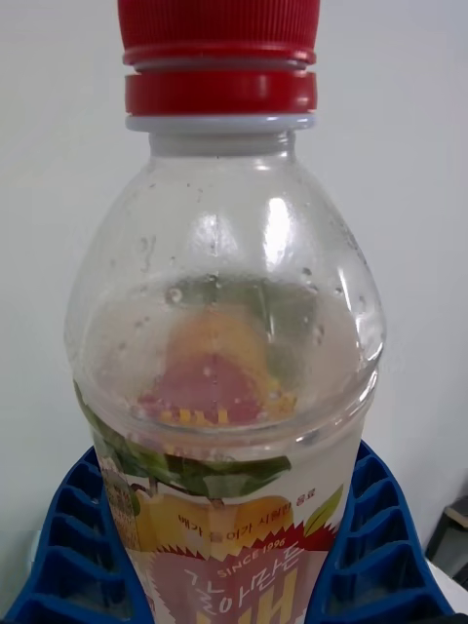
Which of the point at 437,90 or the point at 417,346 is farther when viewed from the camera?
the point at 417,346

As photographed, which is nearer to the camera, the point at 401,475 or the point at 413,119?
the point at 413,119

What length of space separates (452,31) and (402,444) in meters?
0.727

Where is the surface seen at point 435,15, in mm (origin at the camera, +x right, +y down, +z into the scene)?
(239, -352, 448)

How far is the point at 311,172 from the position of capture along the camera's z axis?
40.7 cm

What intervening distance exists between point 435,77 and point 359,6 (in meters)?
0.171

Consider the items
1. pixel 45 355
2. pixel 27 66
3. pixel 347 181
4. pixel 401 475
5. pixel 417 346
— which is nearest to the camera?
pixel 27 66

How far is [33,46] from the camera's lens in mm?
233

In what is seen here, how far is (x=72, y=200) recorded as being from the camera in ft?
0.898

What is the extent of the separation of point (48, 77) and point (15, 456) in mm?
280

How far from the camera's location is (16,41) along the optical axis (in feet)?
0.746

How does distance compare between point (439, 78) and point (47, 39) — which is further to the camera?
point (439, 78)

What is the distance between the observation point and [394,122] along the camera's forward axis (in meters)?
0.464

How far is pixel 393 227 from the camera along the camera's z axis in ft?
1.753

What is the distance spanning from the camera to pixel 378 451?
76.0cm

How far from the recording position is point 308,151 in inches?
15.54

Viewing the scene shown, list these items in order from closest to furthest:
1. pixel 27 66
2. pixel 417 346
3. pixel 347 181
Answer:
pixel 27 66 → pixel 347 181 → pixel 417 346

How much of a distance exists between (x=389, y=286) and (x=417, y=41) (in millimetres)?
309

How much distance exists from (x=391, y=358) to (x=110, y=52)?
0.592 meters

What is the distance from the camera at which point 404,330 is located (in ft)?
2.143

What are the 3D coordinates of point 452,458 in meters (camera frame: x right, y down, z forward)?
(0.635, 0.417, 1.095)

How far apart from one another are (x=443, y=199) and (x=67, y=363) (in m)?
0.586

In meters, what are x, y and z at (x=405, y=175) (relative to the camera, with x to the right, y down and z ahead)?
(0.232, -0.187, 0.512)
